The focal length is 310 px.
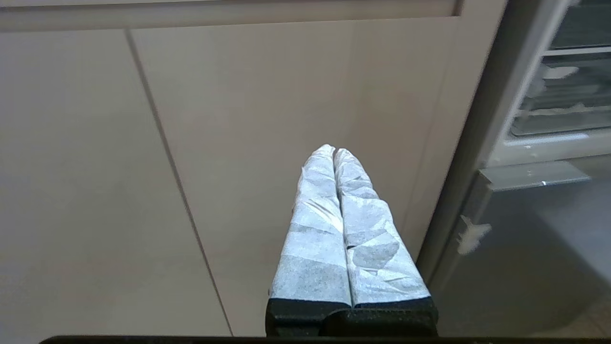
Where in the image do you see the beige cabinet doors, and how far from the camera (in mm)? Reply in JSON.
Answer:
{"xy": [238, 143], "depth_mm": 442}

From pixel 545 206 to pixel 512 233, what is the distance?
0.076 metres

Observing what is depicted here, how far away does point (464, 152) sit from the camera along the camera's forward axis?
0.543 meters

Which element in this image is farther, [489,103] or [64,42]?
[489,103]

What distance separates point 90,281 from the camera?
60.0 centimetres

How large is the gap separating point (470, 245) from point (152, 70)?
60.8 cm

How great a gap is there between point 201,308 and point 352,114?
57.7cm

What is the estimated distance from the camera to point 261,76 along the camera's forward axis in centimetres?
38.5

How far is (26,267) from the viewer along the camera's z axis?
0.549 meters

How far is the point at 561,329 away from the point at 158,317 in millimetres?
1287

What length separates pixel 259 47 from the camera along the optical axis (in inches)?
14.29

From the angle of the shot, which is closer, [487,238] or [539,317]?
[487,238]

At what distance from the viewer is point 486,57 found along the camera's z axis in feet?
1.377

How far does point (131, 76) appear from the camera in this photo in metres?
0.362

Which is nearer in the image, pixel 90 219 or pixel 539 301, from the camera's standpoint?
pixel 90 219

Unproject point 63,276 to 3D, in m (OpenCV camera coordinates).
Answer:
(-0.449, 0.186, 0.578)

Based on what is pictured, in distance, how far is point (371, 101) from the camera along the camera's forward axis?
433 mm

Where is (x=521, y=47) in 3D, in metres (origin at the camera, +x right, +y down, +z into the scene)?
(0.291, -0.173, 0.413)
